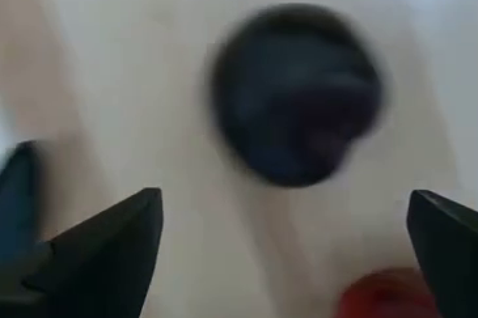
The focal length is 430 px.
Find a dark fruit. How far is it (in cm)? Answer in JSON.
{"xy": [300, 93], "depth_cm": 12.3}
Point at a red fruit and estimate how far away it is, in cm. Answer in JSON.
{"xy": [390, 316], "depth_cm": 13.7}
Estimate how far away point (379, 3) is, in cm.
15.7
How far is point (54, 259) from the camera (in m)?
0.067
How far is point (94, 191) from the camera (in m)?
0.182
